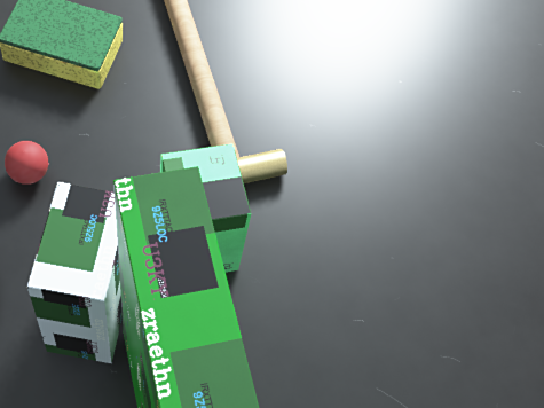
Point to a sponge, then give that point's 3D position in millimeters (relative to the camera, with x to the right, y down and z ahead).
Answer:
(61, 38), at (-221, -174, 937)

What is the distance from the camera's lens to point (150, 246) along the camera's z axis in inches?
21.91

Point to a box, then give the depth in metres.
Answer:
(78, 275), 0.691 metres

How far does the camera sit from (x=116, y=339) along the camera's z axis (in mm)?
825

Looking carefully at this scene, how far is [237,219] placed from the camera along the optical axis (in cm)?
77.8

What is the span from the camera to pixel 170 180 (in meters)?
0.580

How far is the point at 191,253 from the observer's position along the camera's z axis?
55.8 centimetres

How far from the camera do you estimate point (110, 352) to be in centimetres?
79.5

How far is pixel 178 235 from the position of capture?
563 millimetres

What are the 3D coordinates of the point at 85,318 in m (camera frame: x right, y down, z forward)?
(-0.151, 0.092, 0.724)

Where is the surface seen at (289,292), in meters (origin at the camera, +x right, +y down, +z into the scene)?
(0.017, 0.086, 0.878)

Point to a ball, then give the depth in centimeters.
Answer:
[25, 162], 86.3 centimeters

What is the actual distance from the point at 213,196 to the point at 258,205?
14.6 centimetres

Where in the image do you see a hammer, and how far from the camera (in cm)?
(205,80), 95.0 cm

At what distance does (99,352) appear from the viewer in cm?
79.8
